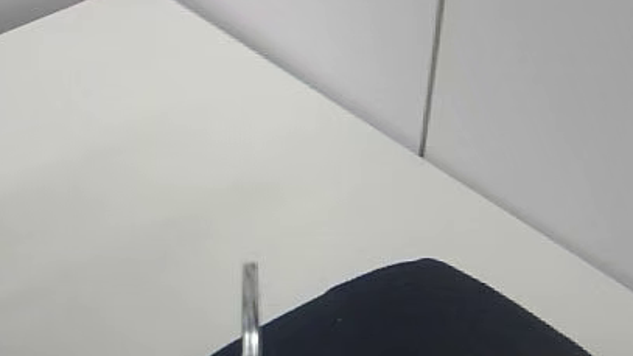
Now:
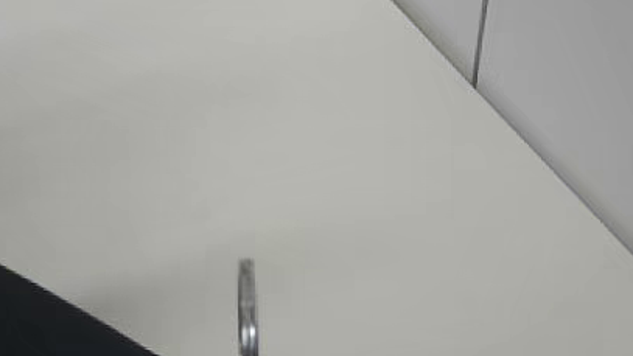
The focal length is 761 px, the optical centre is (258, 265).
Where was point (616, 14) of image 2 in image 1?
[546, 93]
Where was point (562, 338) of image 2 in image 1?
[568, 330]
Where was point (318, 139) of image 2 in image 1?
[320, 217]
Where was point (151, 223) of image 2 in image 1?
[215, 311]
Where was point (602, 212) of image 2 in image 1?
[553, 234]
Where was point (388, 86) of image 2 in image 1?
[355, 166]
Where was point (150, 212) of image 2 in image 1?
[209, 303]
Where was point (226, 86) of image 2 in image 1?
[223, 187]
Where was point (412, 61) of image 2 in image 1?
[366, 143]
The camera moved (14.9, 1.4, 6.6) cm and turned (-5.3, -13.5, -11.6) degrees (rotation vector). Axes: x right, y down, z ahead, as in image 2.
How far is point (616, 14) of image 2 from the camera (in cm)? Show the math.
Match in image 1: (546, 93)
Lens distortion: small
With the camera's turn undone = (546, 93) rotated by (5.3, 13.5, 11.6) degrees = (829, 80)
Disparity in x = 829 - 616 = 213 px
Pixels from centre = 829 - 258 = 571 px
Depth = (focal length * move right - pixels from centre * move ahead) / disparity = (761 * 14.9 - 571 * 6.6) / 213 = (11338.9 - 3768.6) / 213 = 7570.3 / 213 = 35.5 cm
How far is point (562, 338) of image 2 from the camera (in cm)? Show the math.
Match in image 1: (568, 330)
Lens distortion: small
With the camera's turn undone = (568, 330) rotated by (5.3, 13.5, 11.6) degrees = (783, 352)
Disparity in x = 783 - 562 = 221 px
Pixels from centre = 783 - 258 = 525 px
Depth = (focal length * move right - pixels from centre * move ahead) / disparity = (761 * 14.9 - 525 * 6.6) / 221 = (11338.9 - 3465) / 221 = 7873.9 / 221 = 35.6 cm
